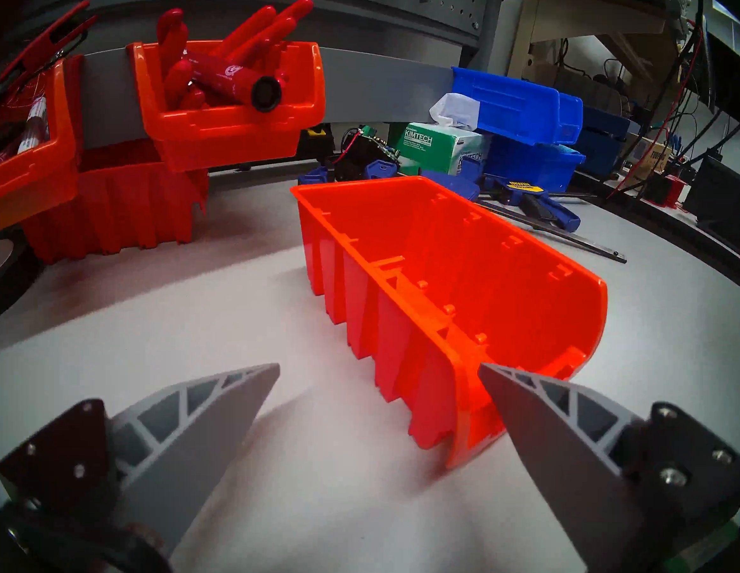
Range to the box @ (454, 276)?
20.6 centimetres

Is the spot at (497, 491) more in the foreground than the spot at (548, 71)? Write 1 for yes and 0 for no.
1

How far does the spot at (562, 73) lie from the point of view of this shot?
75.6 centimetres

